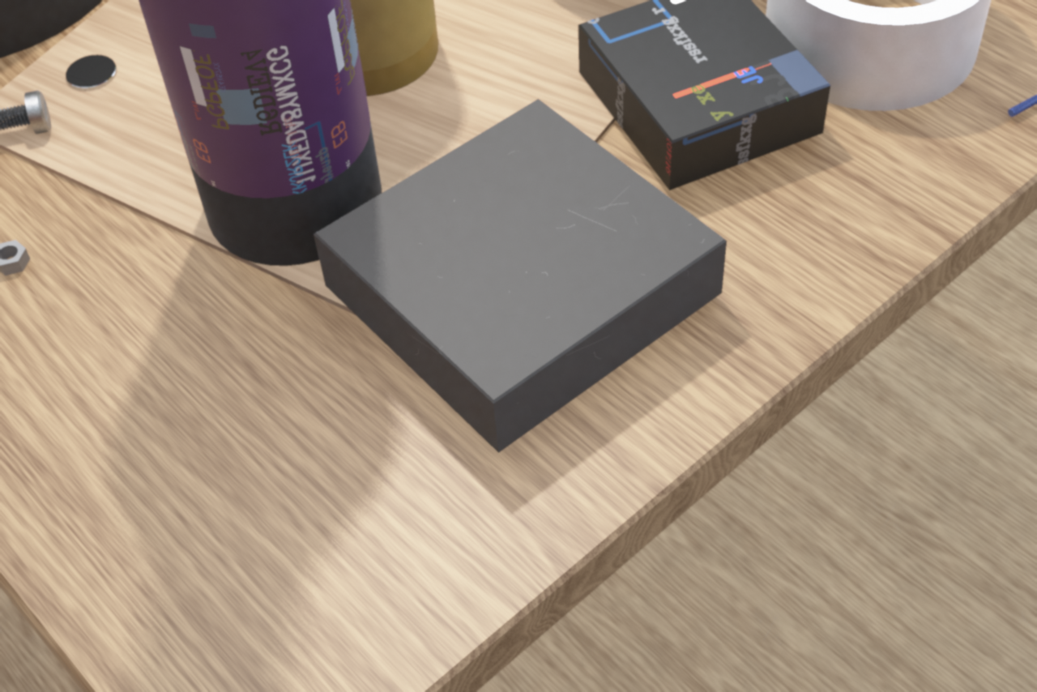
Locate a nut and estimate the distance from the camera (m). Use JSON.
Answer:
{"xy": [14, 262], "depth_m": 0.601}

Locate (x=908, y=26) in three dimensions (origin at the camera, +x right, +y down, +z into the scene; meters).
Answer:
(0.164, -0.135, 0.607)

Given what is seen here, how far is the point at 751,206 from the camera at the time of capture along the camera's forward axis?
2.003ft

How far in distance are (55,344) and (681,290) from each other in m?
0.252

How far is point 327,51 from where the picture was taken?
0.530 meters

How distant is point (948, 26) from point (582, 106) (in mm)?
161

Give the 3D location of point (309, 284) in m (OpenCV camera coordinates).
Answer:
(-0.086, -0.025, 0.590)

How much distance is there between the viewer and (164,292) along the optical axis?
59.6cm

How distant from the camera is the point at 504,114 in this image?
65.0cm

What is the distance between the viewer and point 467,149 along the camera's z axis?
59.0cm

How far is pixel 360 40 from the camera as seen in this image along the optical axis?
636 millimetres

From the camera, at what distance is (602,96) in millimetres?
647

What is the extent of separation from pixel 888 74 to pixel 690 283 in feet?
0.502

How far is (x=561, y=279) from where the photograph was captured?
543 millimetres

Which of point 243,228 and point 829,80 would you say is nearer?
point 243,228

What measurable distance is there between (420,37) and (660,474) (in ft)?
0.806

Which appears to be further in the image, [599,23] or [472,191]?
[599,23]
